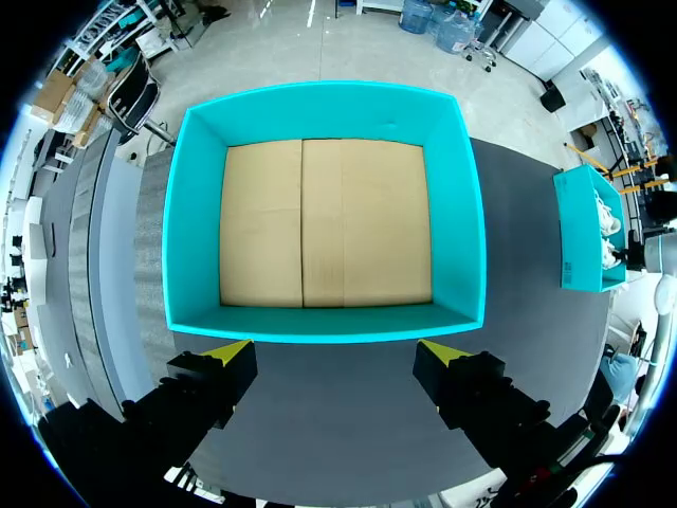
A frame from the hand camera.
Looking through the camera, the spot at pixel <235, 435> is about 0.344 meters away.
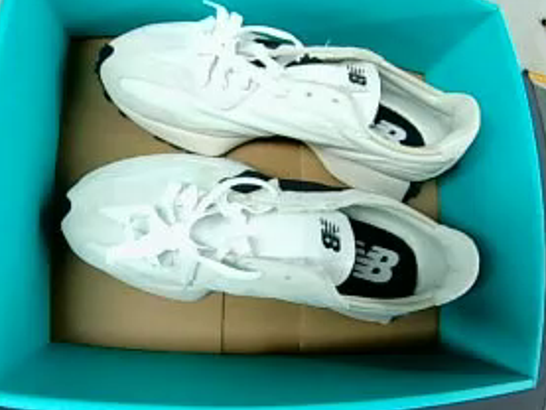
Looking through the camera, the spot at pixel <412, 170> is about 0.311 meters away.
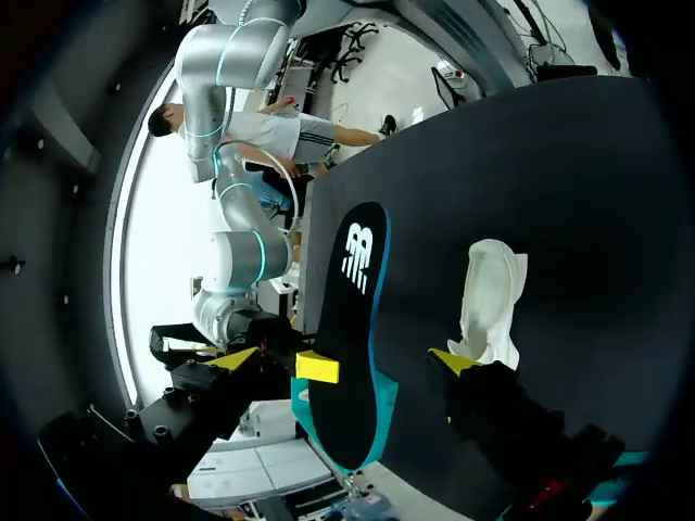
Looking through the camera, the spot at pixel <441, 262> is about 0.446 meters away.
